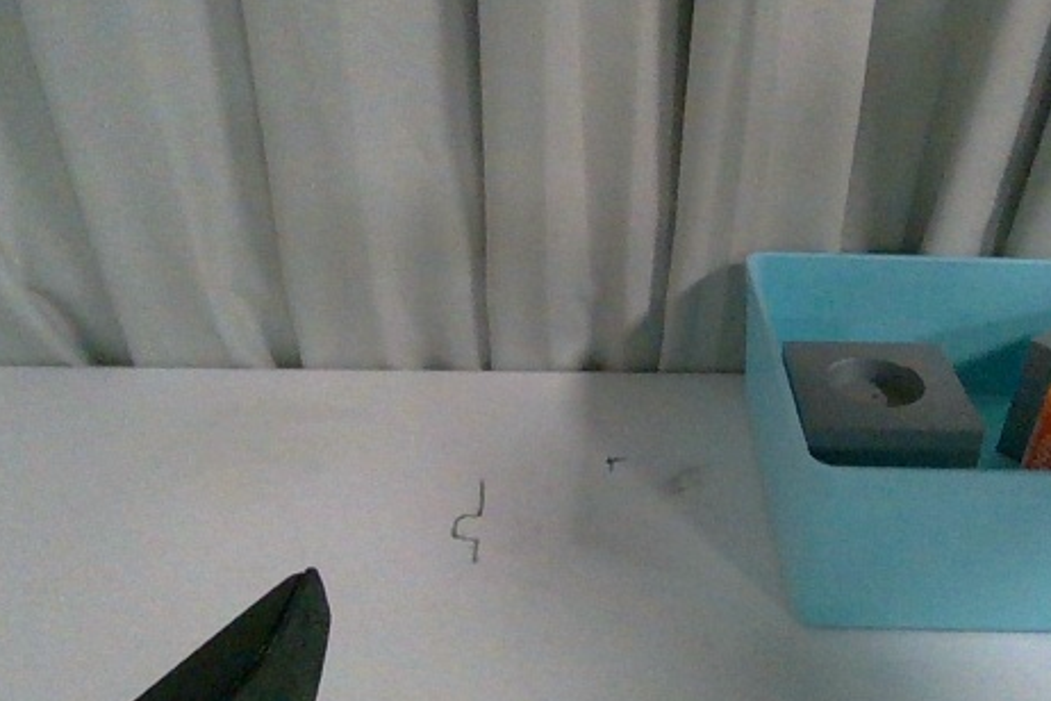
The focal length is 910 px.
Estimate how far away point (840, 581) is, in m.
0.427
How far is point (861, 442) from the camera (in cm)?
45.0
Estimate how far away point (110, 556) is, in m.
0.487
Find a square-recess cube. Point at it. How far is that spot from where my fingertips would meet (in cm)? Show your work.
Where the fingertips would meet: at (675, 582), depth ≈ 10.2 cm
Square-recess cube: at (876, 401), depth ≈ 48.0 cm
Ahead = object depth − fingertip depth = 48.0 − 10.2 = 37.8 cm
Right of the fingertips ≈ 14.0 cm
Down from the fingertips ≈ -1.6 cm
Total distance = √(ahead² + right² + down²) = √(37.8² + 14.0² + (-1.6)²) = 40.3 cm
